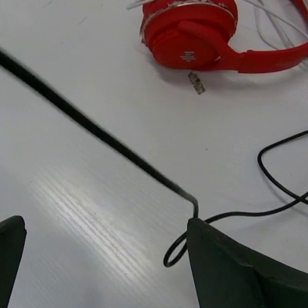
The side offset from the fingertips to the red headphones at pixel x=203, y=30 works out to 8cm to the right.
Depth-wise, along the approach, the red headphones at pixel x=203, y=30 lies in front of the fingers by 20cm.
